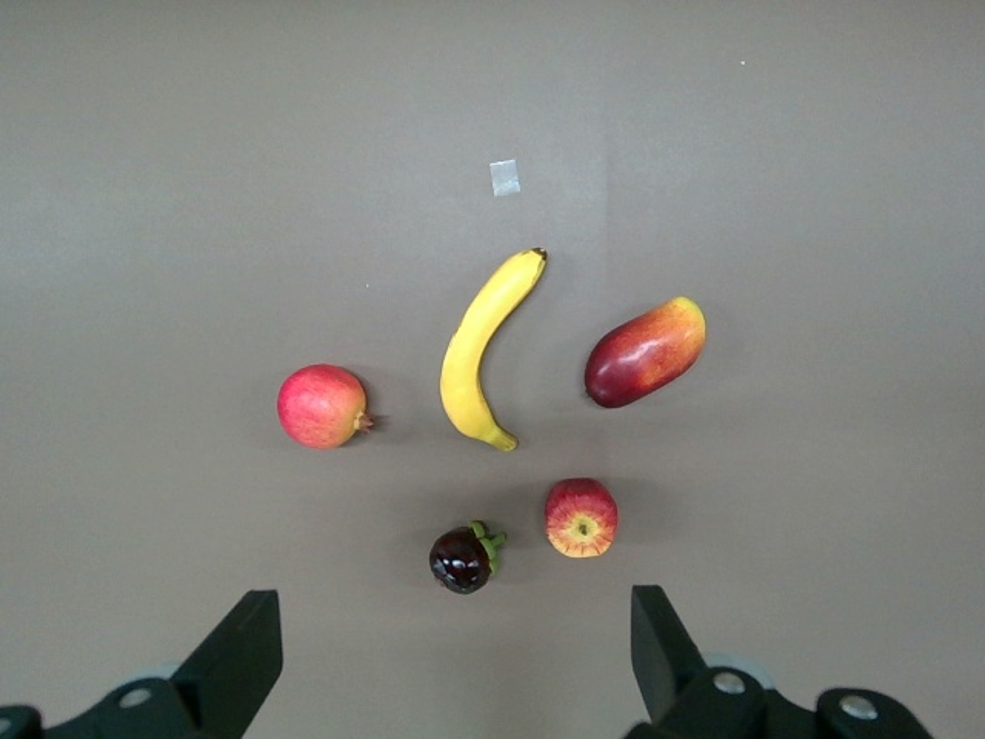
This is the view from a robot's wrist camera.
Is the banana at (511, 284) found to the left or right of the pinkish-red round fruit at (323, 399) in this wrist-cam image? Format: JSON
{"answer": "right"}
Could you check if the pinkish-red round fruit at (323, 399) is to the left or right of the apple at (579, 508) in this image? Format: JSON
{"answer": "left"}
Is the gripper's fingertip position short of the banana at (511, 284) after moving 26 cm forward? Format: JSON
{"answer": true}
For the pinkish-red round fruit at (323, 399) to reach the banana at (511, 284), which vertical direction in the image does it need to move? Format: JSON
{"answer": "up"}
Say the robot moves its gripper 80 cm forward in the direction it's pointing. Would the fingertips end up short of where they'd be level with the apple at (579, 508)? Format: JSON
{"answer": false}
